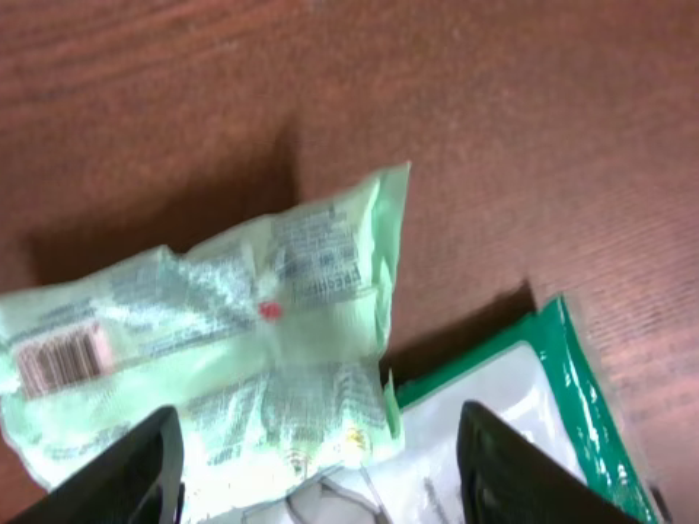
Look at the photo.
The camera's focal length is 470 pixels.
How wide must the gripper open to fit around the barcode @ x=57, y=361? 1.2 centimetres.
Please give distance of the pale green printed pouch @ x=229, y=326 from the barcode @ x=57, y=361. 4.4 centimetres.
Longest visible extent of the barcode @ x=57, y=361? 2.1 centimetres.
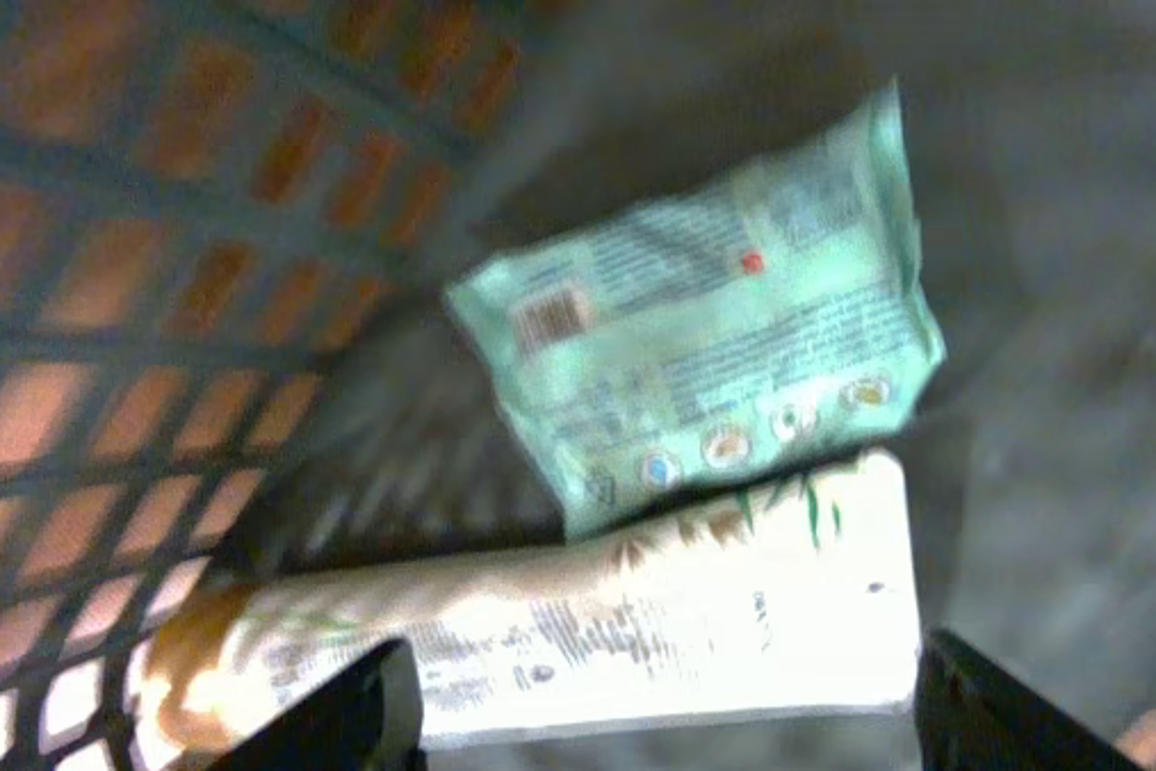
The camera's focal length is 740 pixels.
How wide must the gripper open to fit around the pale green printed pouch @ x=707, y=338? 7.3 centimetres.
Please give distance of the barcode @ x=550, y=318 from the pale green printed pouch @ x=707, y=338. 4.4 centimetres.
Longest visible extent of the pale green printed pouch @ x=707, y=338? 11.9 centimetres.
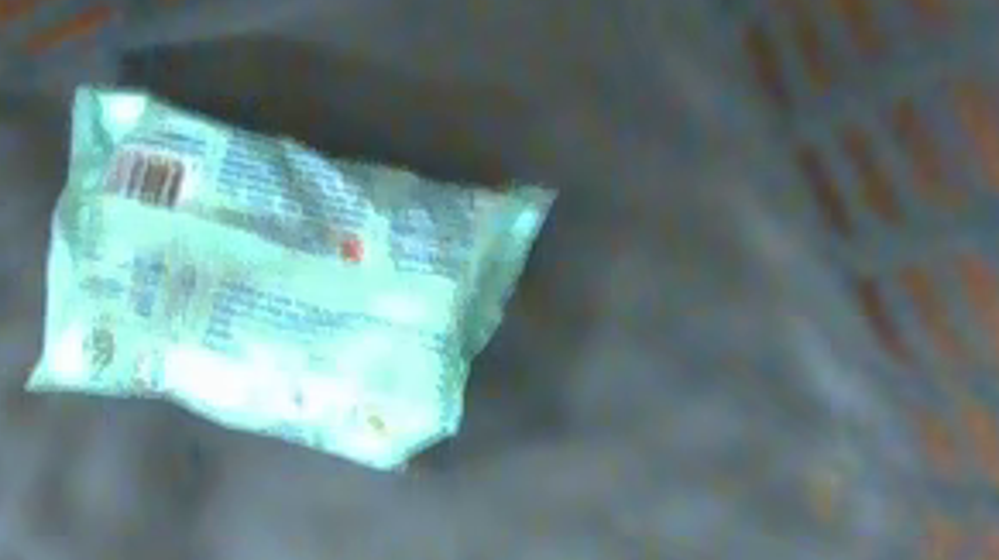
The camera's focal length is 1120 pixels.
Please give distance of the pale green printed pouch @ x=279, y=280 from the barcode @ x=142, y=176. 4.6 centimetres.
